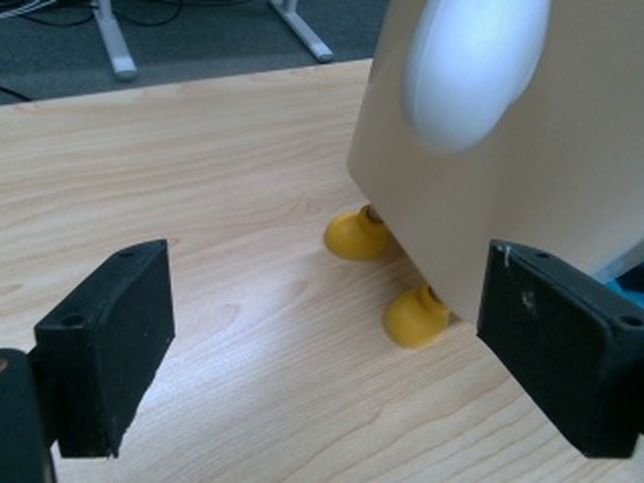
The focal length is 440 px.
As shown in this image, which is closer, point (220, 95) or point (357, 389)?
point (357, 389)

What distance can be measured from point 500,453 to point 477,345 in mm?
67

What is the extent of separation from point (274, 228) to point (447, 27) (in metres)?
0.234

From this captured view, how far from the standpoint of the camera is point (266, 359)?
25.6 centimetres

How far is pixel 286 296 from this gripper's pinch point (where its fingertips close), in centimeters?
17.5

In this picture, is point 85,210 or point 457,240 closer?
point 457,240

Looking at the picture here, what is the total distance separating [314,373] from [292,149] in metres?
0.195

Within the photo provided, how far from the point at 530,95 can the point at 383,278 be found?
0.176 meters

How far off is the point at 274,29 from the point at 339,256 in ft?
5.689

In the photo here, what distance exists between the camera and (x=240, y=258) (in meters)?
0.294

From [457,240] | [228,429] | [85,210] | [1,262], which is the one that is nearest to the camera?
[457,240]

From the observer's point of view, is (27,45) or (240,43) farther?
(240,43)

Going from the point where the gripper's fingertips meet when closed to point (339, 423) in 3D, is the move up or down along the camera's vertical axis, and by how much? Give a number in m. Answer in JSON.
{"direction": "down", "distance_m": 0.093}

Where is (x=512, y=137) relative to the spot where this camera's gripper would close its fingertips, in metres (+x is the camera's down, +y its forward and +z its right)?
(-0.046, 0.053, 0.070)

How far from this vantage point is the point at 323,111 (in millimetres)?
416

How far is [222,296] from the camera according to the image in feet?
0.898

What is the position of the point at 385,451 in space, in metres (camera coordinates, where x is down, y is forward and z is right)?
(0.114, 0.240, 0.034)

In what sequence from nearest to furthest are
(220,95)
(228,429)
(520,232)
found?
(520,232) < (228,429) < (220,95)

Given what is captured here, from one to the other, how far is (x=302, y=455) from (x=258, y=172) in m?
0.211

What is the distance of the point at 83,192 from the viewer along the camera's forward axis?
0.972 feet

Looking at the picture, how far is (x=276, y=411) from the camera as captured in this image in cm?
23.9

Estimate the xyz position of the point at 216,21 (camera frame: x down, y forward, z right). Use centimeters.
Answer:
(-88.9, 172.4, -42.8)

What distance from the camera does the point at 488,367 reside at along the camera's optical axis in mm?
288

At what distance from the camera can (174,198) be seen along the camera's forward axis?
0.312 m

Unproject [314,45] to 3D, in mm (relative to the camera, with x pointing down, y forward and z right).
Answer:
(-769, 1711, -31)

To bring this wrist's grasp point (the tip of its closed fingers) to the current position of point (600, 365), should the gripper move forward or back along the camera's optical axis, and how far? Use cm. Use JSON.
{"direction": "back", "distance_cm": 4.4}

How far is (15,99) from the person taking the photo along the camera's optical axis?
1203mm
